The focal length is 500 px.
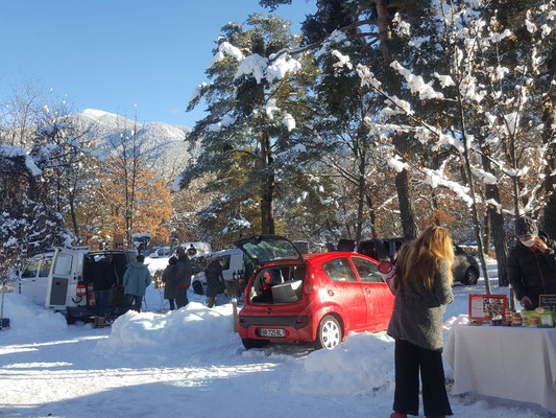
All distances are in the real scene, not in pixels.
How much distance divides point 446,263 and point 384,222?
34.4 metres

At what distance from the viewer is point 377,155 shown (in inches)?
900

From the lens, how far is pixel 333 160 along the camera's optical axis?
77.6 ft

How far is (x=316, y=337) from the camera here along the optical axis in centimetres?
764

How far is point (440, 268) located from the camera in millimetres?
4221

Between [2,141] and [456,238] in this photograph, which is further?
[456,238]

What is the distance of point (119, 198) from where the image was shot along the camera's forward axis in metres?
43.5

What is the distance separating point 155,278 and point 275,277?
17.3 metres

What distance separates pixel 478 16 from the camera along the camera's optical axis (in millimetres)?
7266

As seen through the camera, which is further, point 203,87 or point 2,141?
point 2,141

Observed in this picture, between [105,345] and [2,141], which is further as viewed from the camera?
[2,141]

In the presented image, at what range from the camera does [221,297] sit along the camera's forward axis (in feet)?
61.6

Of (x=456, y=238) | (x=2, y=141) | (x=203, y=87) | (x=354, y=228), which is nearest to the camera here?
(x=203, y=87)

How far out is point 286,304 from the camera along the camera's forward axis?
7.97 m

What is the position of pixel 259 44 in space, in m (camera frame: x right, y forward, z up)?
(-0.74, 19.53, 6.47)

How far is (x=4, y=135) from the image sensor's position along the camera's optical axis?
2920 cm

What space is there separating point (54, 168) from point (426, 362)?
22551 mm

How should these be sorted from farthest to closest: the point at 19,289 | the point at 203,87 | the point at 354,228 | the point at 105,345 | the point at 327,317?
the point at 354,228 > the point at 203,87 > the point at 19,289 > the point at 105,345 > the point at 327,317

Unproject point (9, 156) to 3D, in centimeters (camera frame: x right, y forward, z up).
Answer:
(-1167, 2153, 229)

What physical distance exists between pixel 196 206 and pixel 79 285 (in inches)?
1756

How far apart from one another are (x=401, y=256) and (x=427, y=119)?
972cm

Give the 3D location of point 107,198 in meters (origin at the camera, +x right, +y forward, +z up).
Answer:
(-15.01, 43.69, 0.97)

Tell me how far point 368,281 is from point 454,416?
13.4ft
